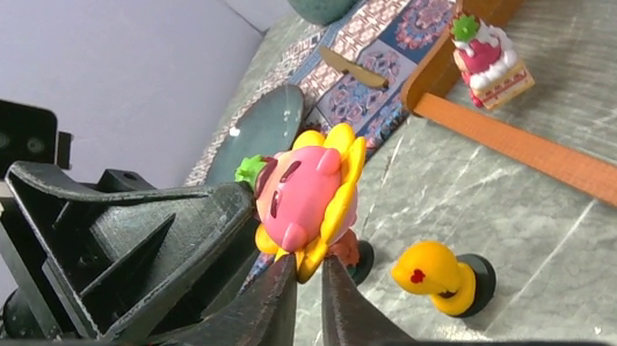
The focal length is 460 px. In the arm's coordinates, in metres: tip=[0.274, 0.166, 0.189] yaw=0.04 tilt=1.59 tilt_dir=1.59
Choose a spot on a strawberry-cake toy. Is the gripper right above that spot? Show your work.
Strawberry-cake toy: at (304, 186)
Spot straight below the gripper: (307, 264)
Error right in the image ~ 0.015 m
Error up in the image ~ 0.013 m
Image right, in the arm's axes = (cos(yaw), sin(yaw)) = (cos(0.04), sin(0.04)) = (0.999, 0.040)
Image up, in the arm's axes = (-sin(yaw), cos(yaw)) = (-0.040, 0.999)
Move = error right * image right + error up * image up = 0.015 * (0.999, 0.040) + 0.013 * (-0.040, 0.999) = (0.014, 0.014) m
Goal = tip + move = (0.274, 0.166) + (0.014, 0.014) = (0.288, 0.180) m
Length of the move = sqrt(0.014**2 + 0.014**2) = 0.01980 m
Lined up (within 0.02 m)? 0.01980 < 0.02, so yes
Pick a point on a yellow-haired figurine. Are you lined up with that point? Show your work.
Yellow-haired figurine: at (458, 282)
Spot straight below the gripper: (307, 264)
Error right in the image ~ -0.023 m (as if seen from straight overhead; perspective puts the point's pixel right of the landing spot)
Error up in the image ~ 0.070 m (as if seen from straight overhead; perspective puts the point's pixel below the landing spot)
Image right, in the arm's axes = (cos(yaw), sin(yaw)) = (cos(0.04), sin(0.04)) = (0.999, 0.040)
Image up, in the arm's axes = (-sin(yaw), cos(yaw)) = (-0.040, 0.999)
Move = error right * image right + error up * image up = -0.023 * (0.999, 0.040) + 0.070 * (-0.040, 0.999) = (-0.026, 0.069) m
Goal = tip + move = (0.274, 0.166) + (-0.026, 0.069) = (0.248, 0.235) m
Length of the move = sqrt((-0.026)**2 + 0.069**2) = 0.074 m
Lined up (within 0.02 m)? 0.074 >= 0.02, so no
